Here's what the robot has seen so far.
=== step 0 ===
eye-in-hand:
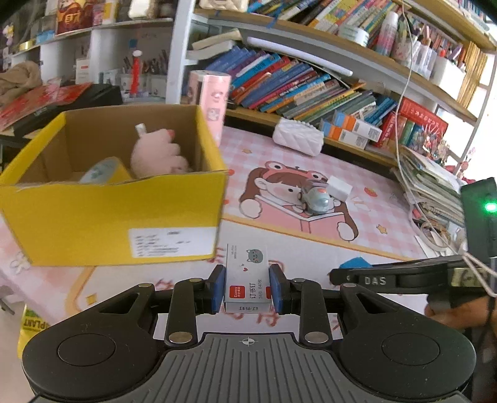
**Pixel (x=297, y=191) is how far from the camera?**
16.6 in

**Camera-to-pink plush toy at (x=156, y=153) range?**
11.9 in

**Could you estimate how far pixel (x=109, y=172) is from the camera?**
9.8 in

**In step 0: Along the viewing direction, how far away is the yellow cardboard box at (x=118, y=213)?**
7.1 in

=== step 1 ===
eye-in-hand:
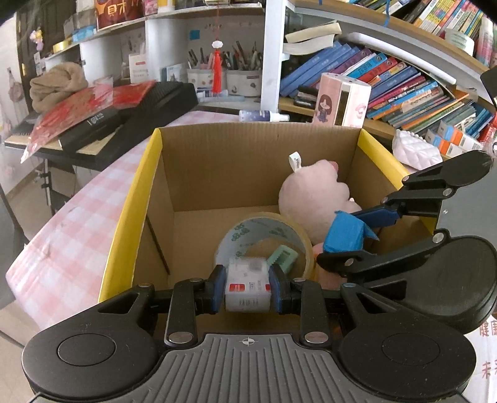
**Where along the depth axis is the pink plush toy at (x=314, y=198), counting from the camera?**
9.0 in

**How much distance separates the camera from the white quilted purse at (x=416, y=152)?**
15.4 in

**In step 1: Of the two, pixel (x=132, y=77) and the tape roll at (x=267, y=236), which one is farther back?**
Pixel (x=132, y=77)

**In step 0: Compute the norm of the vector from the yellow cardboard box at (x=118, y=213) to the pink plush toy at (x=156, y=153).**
5.9 in

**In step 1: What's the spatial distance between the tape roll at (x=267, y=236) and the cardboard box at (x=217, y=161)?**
3.9 in

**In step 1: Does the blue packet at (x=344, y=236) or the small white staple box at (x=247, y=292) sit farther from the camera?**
The blue packet

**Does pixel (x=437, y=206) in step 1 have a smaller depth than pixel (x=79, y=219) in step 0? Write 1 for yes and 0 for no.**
1

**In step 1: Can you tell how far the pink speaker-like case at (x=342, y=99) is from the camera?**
11.1 in

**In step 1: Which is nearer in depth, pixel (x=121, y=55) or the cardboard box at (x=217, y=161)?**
The cardboard box at (x=217, y=161)

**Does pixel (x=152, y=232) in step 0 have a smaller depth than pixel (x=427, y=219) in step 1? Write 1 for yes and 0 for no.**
0

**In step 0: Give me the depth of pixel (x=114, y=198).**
6.7 in

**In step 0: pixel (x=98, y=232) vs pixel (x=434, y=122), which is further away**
Pixel (x=434, y=122)

